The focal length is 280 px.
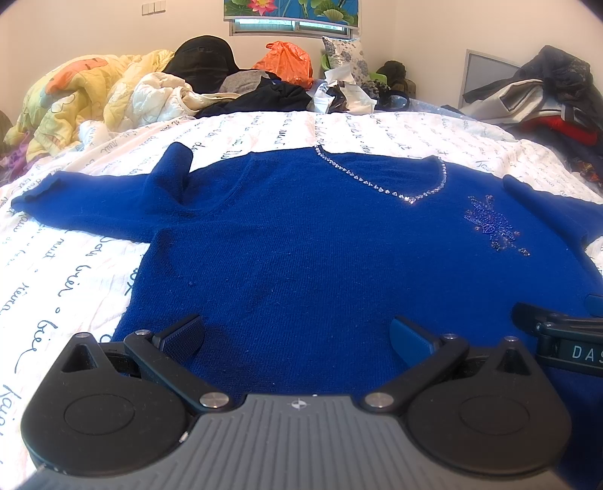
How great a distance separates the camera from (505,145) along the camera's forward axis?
1.739 feet

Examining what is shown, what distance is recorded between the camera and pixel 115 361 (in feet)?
0.264

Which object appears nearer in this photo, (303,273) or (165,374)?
(165,374)

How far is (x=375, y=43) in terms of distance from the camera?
2.146 meters

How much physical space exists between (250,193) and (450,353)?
0.758 ft

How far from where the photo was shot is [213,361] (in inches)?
5.21

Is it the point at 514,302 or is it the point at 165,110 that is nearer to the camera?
the point at 514,302

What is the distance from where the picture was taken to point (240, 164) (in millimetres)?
317

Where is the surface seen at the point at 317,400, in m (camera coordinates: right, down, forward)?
(0.004, 0.034, 0.060)

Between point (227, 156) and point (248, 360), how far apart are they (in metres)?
0.307

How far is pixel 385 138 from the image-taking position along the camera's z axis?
0.450 metres

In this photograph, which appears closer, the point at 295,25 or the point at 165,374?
the point at 165,374

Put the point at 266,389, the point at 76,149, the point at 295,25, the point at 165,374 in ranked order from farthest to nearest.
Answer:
the point at 295,25
the point at 76,149
the point at 266,389
the point at 165,374

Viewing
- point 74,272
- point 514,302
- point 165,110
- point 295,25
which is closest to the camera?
point 514,302

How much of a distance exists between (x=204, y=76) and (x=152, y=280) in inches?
33.30

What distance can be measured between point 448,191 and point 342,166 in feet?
0.429

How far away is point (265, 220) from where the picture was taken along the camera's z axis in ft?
0.756

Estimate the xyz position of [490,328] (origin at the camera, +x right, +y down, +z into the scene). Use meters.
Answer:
(0.118, 0.044, 0.141)

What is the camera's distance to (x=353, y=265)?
0.184 metres

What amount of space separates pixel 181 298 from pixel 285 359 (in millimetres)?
74

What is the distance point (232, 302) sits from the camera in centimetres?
16.1

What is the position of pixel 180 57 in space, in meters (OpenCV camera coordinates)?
(-0.380, -0.635, 0.683)

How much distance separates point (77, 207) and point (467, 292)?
39.0cm
